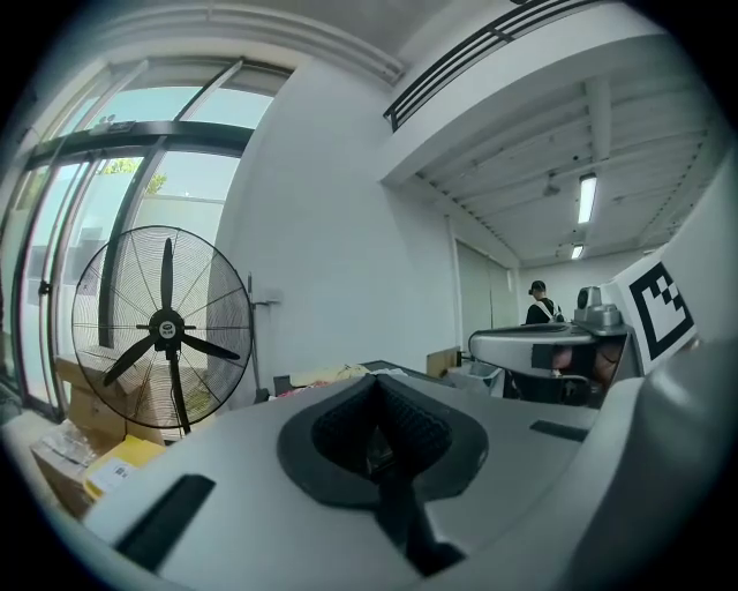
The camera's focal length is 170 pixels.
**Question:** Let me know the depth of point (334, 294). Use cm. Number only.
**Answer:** 111.9

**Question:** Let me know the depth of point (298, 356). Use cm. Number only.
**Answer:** 94.8

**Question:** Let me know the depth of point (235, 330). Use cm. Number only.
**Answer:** 67.4

